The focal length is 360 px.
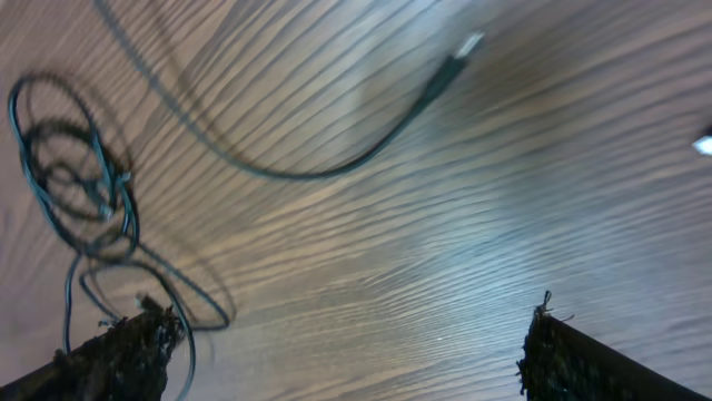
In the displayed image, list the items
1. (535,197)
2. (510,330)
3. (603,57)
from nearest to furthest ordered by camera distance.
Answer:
1. (603,57)
2. (535,197)
3. (510,330)

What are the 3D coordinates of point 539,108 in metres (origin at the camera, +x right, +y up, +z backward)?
(0.095, 0.046, -0.182)

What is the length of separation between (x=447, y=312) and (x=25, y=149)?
14.29 inches

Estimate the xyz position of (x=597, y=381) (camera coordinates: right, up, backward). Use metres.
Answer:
(0.048, -0.036, -0.070)

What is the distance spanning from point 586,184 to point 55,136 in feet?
1.245

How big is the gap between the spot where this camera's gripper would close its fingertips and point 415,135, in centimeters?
13.7

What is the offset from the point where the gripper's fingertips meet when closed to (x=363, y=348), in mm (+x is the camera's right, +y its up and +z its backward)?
(9, -87, -200)

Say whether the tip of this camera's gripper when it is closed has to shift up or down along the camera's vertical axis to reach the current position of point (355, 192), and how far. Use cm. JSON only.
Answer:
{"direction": "up", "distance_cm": 3.9}

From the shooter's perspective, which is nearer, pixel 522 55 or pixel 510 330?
pixel 522 55

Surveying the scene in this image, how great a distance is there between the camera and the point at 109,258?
337mm

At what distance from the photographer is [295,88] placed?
0.214 metres

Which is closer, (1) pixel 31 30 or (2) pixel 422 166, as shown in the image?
(2) pixel 422 166

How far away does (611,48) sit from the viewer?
16.3cm

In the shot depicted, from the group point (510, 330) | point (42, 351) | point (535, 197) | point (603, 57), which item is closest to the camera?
point (603, 57)

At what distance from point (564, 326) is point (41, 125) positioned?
0.370 meters

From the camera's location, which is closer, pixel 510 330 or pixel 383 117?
pixel 383 117

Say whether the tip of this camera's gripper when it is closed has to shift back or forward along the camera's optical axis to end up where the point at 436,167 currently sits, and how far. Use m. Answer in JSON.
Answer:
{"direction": "forward", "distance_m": 0.116}

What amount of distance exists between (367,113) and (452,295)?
13.6cm

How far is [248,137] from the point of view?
0.238 meters

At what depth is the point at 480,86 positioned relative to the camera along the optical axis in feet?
0.609

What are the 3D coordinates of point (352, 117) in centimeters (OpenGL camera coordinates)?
(0.0, 4.8, -21.2)

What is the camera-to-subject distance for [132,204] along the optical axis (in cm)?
29.7

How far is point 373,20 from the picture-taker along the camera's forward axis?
186 mm

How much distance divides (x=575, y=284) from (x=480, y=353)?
0.087 m

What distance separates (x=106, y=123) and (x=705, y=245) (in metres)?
0.386

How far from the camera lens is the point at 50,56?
0.254m

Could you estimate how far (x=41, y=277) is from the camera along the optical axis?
0.387m
